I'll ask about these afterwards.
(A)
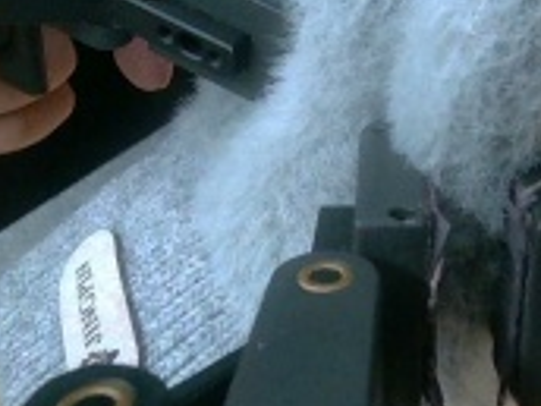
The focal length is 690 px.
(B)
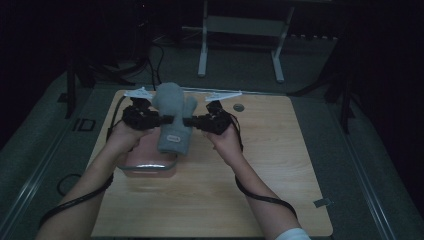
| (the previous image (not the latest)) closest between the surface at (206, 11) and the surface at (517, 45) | The surface at (517, 45) |
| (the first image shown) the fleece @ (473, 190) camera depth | 8.6cm |
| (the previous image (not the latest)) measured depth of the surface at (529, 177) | 8.2cm |
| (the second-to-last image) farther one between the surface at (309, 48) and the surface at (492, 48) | The surface at (309, 48) |
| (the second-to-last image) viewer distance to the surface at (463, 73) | 8.0cm |
